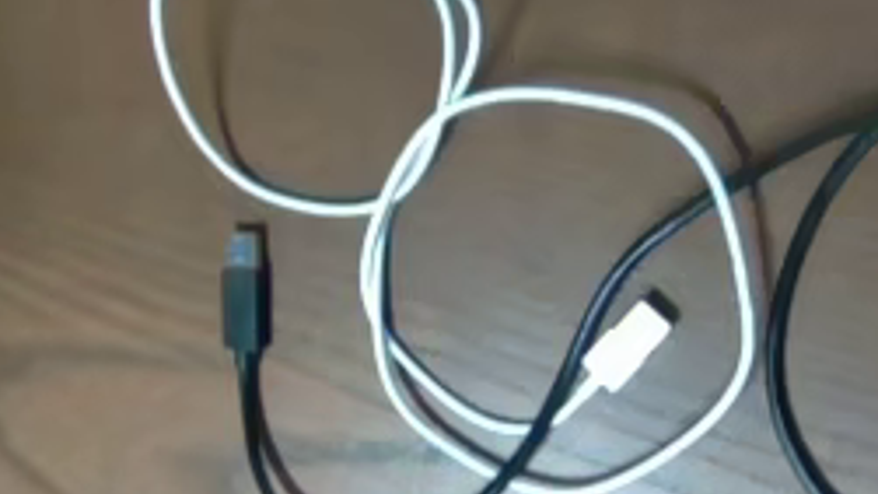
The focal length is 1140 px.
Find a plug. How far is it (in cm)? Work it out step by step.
Pixel: (250, 310)
Edges: (246, 225), (246, 355)
Apparent size = 355 - 225 = 130 px
True size ≈ 4.3 cm
Distance from the camera = focal length * true size / apparent size = 1140 * 4.3 / 130 = 37.7 cm
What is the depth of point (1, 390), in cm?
43.2
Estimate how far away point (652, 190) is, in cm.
32.5
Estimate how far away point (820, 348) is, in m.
0.312
